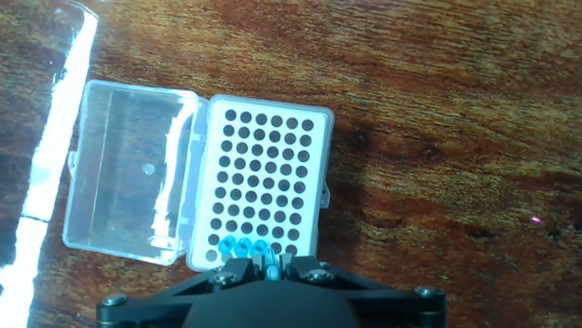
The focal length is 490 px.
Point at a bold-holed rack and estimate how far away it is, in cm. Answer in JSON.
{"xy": [260, 187], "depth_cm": 32.4}
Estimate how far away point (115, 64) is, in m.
0.390
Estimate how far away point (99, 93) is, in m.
0.385
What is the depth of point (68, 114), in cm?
39.0
